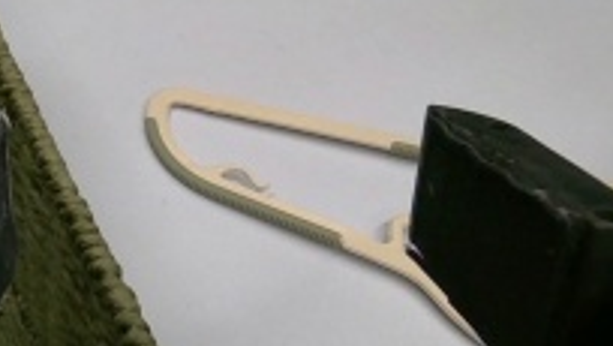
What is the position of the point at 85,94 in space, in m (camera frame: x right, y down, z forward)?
(-0.123, -0.044, 0.350)

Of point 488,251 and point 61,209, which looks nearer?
point 488,251

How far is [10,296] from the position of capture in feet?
0.831

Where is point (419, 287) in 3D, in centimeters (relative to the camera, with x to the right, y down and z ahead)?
(5.0, 5.3, 32.1)

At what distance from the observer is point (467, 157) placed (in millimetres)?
95

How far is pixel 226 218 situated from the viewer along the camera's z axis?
1.045 ft

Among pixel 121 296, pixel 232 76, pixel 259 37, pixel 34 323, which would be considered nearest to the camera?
pixel 121 296

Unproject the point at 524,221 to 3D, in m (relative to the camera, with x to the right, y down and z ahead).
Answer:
(0.025, 0.006, 0.085)

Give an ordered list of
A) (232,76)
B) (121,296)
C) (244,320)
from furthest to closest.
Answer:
1. (232,76)
2. (244,320)
3. (121,296)

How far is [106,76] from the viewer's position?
0.364 meters

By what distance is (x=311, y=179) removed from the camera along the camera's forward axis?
1.152 feet

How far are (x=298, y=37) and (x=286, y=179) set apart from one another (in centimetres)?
12.8

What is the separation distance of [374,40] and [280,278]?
21.1 centimetres

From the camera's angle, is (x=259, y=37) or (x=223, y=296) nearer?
(x=223, y=296)

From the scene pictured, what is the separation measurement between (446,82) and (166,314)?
0.820ft

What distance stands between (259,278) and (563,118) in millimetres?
243

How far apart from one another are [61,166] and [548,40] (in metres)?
0.425

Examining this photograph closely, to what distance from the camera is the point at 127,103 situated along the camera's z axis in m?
0.354

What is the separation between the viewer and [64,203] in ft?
0.509

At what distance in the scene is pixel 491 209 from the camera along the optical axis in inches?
3.58

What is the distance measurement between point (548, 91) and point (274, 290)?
0.843 feet

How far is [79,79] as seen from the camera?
1.172ft

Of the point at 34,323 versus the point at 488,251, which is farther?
the point at 34,323
